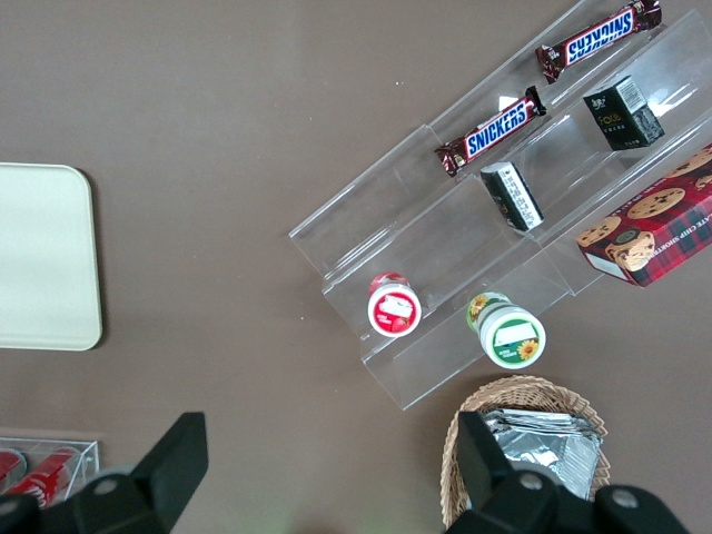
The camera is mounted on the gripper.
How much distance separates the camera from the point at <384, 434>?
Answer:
654 mm.
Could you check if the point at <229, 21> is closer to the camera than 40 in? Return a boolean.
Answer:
true
